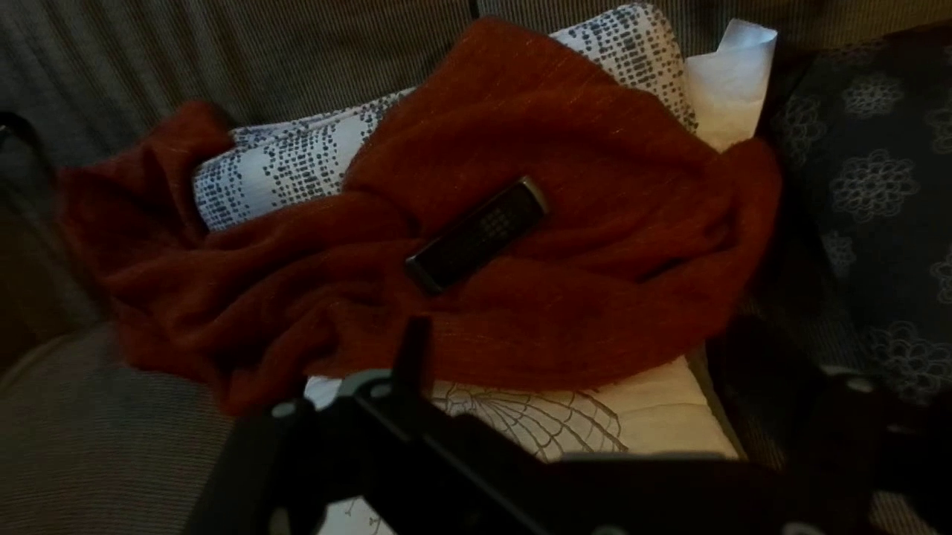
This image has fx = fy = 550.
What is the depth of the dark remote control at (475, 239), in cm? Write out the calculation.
Real size: about 15.5 cm
Endpoints: (417, 282), (540, 192)
Apparent size = sqrt((540 - 417)^2 + (282 - 192)^2) = 152 px
Depth = focal length * real size / apparent size = 550 * 15.5 / 152 = 56.1 cm
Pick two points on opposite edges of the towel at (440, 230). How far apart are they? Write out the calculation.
Real size: about 87.0 cm
Endpoints: (117, 324), (755, 140)
Apparent size = sqrt((755 - 117)^2 + (324 - 140)^2) = 664 px
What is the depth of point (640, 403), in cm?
48.6
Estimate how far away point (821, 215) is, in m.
0.591
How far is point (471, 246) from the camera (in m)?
0.557
